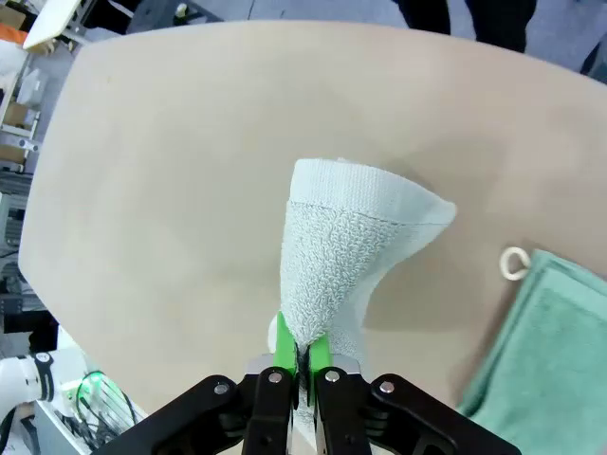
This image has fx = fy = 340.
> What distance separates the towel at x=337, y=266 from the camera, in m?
Roughly 0.128 metres.
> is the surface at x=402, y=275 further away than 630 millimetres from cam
No.
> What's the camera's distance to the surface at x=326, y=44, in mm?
Roughly 364 millimetres.
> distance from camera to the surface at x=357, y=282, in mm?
Roughly 131 millimetres.
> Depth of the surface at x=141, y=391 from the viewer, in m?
Roughly 0.443 metres.
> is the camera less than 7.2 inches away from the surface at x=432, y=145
No.
